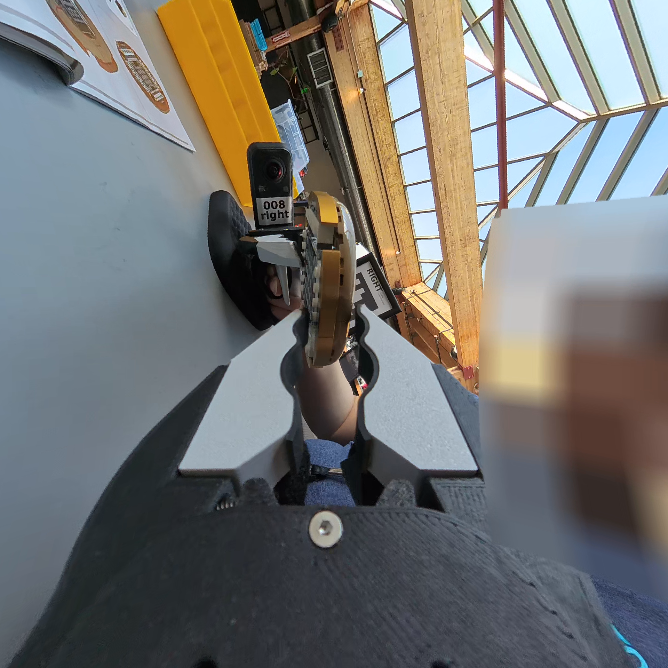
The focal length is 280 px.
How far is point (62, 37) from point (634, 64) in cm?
652.5

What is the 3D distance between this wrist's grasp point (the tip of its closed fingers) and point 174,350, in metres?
0.10

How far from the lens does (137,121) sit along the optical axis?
21.8 centimetres

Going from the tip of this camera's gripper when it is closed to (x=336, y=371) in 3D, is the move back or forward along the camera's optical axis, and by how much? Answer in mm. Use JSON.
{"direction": "forward", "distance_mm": 281}

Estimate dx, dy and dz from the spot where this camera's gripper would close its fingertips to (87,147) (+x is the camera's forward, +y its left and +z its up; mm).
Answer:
(0, 134, 87)

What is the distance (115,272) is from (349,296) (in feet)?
0.38

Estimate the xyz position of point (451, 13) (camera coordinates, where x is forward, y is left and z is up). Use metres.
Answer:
(3.338, -1.394, 3.823)

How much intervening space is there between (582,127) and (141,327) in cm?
725.6

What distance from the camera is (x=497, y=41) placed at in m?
3.70

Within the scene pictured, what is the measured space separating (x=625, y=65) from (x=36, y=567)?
6777 mm

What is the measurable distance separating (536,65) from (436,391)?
7.35 m

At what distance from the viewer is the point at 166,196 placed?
0.23 meters

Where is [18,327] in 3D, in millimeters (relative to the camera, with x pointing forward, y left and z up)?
(89, 101, 2)

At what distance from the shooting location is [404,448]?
0.221ft

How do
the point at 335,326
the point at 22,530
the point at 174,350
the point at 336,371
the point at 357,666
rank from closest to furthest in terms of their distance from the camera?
the point at 357,666 < the point at 22,530 < the point at 335,326 < the point at 174,350 < the point at 336,371

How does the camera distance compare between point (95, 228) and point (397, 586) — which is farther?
point (95, 228)

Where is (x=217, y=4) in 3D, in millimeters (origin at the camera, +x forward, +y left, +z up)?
(389, 162, 457)

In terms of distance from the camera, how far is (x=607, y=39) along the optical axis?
3843 millimetres

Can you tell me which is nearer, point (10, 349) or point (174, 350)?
point (10, 349)

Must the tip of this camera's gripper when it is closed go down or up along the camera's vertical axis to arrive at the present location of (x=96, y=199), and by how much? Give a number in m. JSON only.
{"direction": "up", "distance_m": 0.055}

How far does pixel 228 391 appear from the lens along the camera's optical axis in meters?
0.08

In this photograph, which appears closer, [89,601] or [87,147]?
[89,601]

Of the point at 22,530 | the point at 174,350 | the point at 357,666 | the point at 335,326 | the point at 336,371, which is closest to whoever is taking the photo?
the point at 357,666

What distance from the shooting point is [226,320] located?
25.5cm

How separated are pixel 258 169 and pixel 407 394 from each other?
291 mm

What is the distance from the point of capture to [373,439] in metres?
0.07

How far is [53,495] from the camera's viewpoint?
83mm
